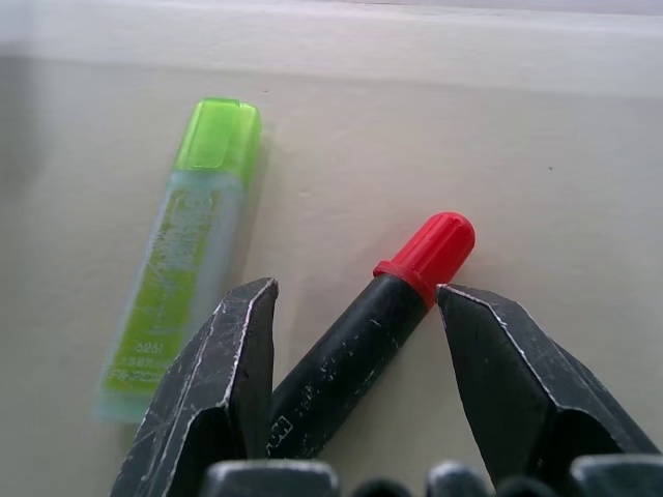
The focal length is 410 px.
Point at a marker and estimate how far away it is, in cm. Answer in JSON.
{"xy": [339, 370], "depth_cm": 10.4}
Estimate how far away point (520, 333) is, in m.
0.069
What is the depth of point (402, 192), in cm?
14.4
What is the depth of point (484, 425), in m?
0.073
